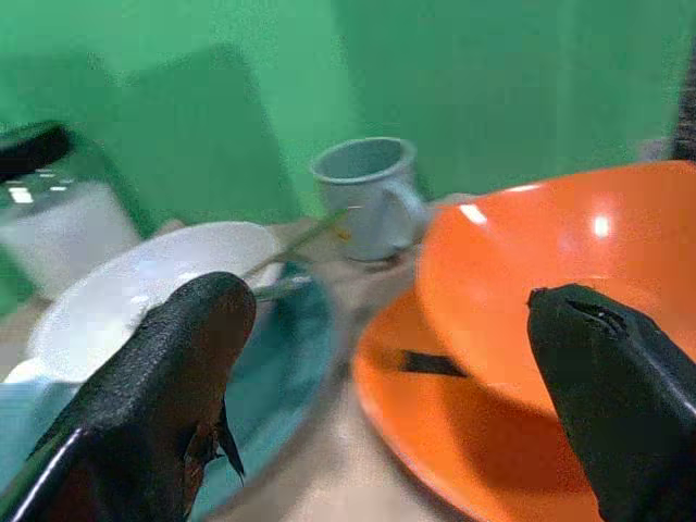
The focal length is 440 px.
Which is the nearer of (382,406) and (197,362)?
(197,362)

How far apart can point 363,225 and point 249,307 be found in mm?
242

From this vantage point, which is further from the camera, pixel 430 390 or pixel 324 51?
pixel 324 51

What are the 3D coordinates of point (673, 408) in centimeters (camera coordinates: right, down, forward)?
(4.4, 2.0, 6.0)

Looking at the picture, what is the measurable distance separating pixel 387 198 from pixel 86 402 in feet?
0.945

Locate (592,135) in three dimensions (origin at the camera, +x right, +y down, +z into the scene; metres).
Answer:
(0.206, -0.107, 0.378)

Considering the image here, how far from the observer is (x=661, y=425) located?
6.2 centimetres

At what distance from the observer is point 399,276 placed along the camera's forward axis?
34.1cm

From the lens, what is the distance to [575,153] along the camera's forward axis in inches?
15.30

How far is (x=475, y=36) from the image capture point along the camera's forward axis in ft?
1.129

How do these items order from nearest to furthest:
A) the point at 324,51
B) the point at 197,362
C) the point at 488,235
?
the point at 197,362 → the point at 488,235 → the point at 324,51

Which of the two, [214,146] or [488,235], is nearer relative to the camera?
[488,235]

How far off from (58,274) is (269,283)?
236mm

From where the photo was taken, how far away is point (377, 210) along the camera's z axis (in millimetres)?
333

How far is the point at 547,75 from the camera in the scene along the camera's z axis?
13.95 inches

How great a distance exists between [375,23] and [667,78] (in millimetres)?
235

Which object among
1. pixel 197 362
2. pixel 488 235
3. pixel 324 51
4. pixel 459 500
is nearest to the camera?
pixel 197 362

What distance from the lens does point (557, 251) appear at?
0.292 metres

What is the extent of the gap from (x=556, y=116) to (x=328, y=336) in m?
0.272

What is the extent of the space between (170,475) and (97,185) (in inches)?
17.56

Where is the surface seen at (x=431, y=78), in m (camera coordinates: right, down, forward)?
(0.065, -0.150, 0.365)

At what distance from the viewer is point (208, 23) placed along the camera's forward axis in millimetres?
360

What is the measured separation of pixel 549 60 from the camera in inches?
13.69
